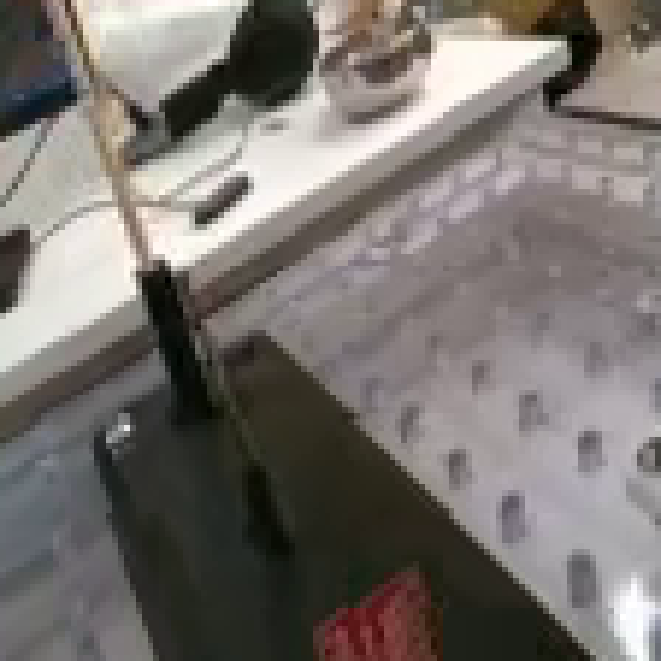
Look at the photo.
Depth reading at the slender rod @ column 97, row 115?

Approximately 24.9 centimetres

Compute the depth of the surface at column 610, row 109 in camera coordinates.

Approximately 38.2 centimetres

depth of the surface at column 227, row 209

Approximately 70.4 centimetres

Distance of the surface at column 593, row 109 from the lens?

Approximately 39.0 centimetres

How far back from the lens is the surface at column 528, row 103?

Approximately 74.1 centimetres

